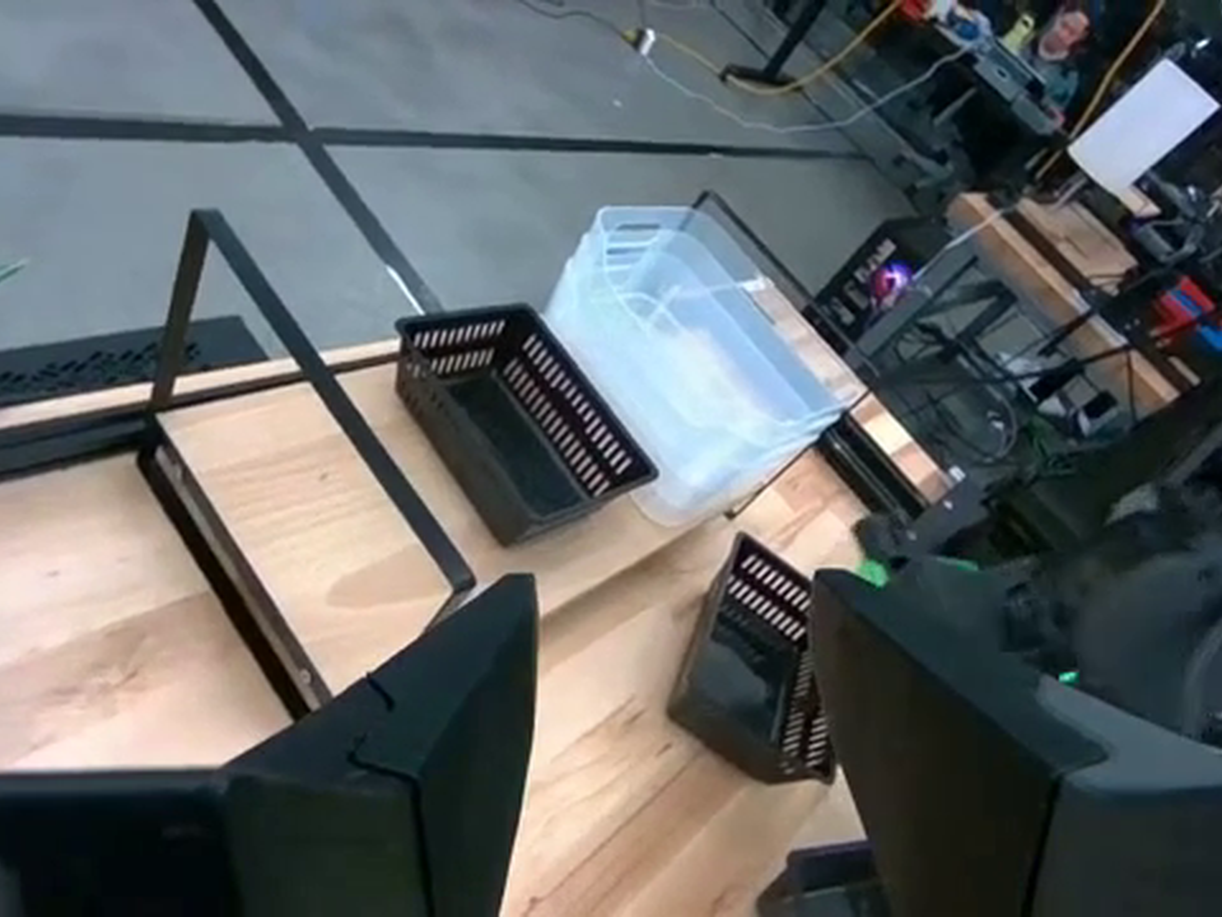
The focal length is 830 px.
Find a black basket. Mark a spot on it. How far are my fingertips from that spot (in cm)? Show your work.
Where the fingertips would meet: pixel (675, 610), depth ≈ 11.0 cm
Black basket: pixel (535, 447), depth ≈ 54.7 cm
Ahead = object depth − fingertip depth = 54.7 − 11.0 = 43.7 cm
Right of the fingertips ≈ -5.2 cm
Down from the fingertips ≈ -3.2 cm
Straight-line distance = √(ahead² + right² + down²) = √(43.7² + (-5.2)² + (-3.2)²) = 44.1 cm
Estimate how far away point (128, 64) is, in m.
1.987
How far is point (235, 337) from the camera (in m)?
0.903
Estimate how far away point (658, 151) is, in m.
3.318
